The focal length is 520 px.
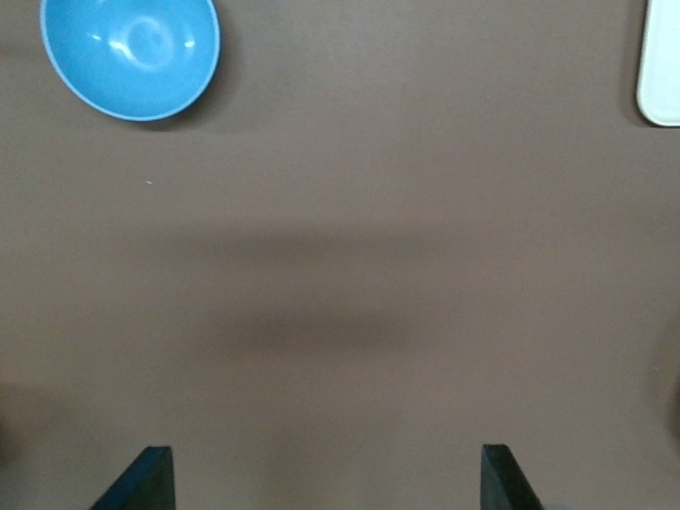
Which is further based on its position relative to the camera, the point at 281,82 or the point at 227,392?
the point at 227,392

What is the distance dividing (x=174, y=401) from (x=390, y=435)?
0.239m

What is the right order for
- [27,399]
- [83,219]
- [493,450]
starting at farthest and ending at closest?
[27,399] > [83,219] > [493,450]

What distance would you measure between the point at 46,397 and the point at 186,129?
31.8cm

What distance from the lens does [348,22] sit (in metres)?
0.471

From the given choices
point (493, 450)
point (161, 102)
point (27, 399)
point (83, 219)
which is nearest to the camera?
point (493, 450)

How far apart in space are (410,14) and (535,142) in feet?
0.563

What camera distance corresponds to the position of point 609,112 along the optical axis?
1.641ft

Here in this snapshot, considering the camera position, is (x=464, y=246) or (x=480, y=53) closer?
(x=480, y=53)

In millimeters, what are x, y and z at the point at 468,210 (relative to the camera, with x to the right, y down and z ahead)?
(129, -45, 519)

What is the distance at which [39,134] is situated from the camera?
1.589ft

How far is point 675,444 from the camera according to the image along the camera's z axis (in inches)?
23.76

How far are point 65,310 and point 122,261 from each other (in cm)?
8.0

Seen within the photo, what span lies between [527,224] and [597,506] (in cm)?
37.6

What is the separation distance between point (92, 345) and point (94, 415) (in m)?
0.081

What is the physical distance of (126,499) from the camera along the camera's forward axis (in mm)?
123

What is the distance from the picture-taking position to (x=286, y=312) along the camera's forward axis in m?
0.538

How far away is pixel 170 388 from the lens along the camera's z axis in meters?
0.553

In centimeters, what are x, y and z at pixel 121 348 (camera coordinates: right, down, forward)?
(-22.3, 9.6, 54.0)

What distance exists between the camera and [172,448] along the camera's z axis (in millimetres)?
572

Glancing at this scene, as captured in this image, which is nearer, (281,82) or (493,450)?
(493,450)

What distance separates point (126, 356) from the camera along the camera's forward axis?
542 mm

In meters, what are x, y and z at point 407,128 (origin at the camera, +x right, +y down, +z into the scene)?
(0.065, -0.121, 0.497)
